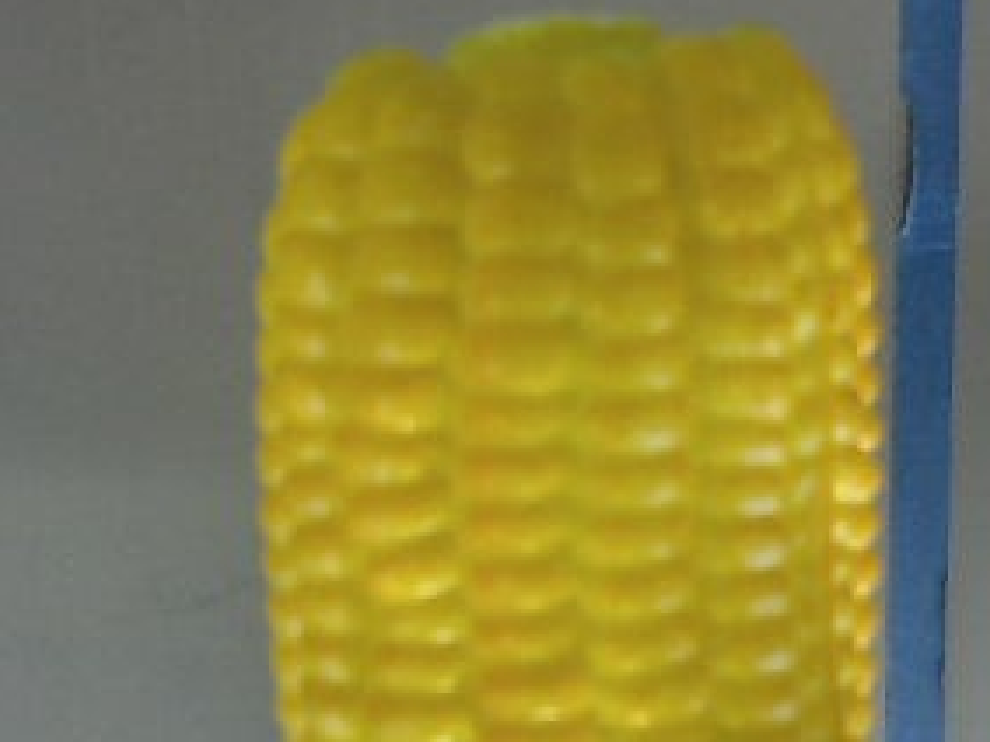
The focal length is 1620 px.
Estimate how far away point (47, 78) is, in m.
0.257
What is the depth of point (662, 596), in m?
0.121
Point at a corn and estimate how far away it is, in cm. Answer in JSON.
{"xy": [571, 334], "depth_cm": 11.9}
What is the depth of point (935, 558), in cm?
27.1
